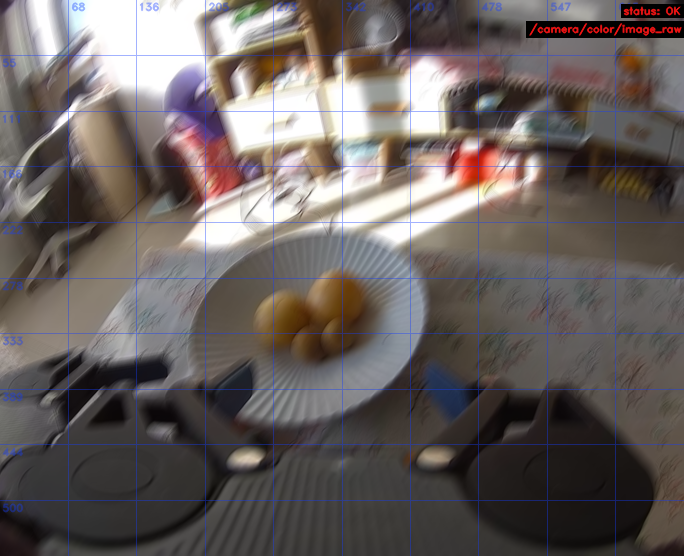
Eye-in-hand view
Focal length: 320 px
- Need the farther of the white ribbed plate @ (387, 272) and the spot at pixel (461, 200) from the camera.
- the spot at pixel (461, 200)
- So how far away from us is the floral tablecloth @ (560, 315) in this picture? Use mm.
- 257 millimeters
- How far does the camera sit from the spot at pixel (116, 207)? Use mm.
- 1444 millimeters
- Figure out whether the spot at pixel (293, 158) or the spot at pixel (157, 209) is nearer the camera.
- the spot at pixel (293, 158)
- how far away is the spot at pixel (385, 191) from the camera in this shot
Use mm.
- 1103 millimeters
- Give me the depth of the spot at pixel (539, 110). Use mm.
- 832 millimeters
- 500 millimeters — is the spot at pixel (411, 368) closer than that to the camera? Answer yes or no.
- yes
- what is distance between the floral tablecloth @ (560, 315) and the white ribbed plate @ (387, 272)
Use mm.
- 177 millimeters
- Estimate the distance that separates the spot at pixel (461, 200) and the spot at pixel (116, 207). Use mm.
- 1713 millimeters
